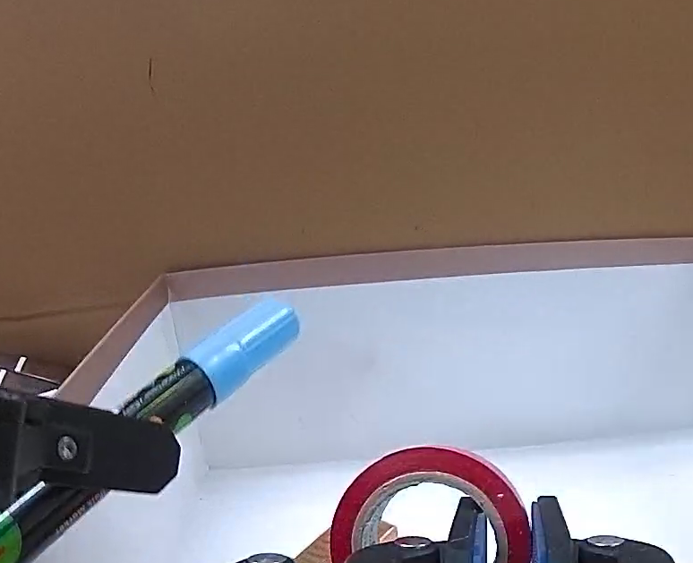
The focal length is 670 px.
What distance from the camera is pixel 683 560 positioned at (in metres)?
0.253

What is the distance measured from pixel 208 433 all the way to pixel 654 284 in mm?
260

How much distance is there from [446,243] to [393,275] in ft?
0.101

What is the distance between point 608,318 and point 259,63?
0.725 ft

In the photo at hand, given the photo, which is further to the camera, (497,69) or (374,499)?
(497,69)

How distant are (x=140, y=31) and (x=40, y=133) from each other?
0.076m

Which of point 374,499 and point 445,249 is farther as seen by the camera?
point 445,249

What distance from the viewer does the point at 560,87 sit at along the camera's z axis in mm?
304

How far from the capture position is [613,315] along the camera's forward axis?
1.090 ft

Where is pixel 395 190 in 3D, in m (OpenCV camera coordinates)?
(0.023, -0.045, 0.328)

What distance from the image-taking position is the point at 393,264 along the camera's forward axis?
335 millimetres

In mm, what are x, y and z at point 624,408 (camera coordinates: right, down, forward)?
(155, 71, 349)

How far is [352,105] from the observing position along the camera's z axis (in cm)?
31.5

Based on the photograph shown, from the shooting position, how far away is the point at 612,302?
33.0cm

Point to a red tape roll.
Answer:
(427, 489)

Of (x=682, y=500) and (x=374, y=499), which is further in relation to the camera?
(x=682, y=500)

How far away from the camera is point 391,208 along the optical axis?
0.330 metres

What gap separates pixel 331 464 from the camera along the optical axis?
0.371 meters
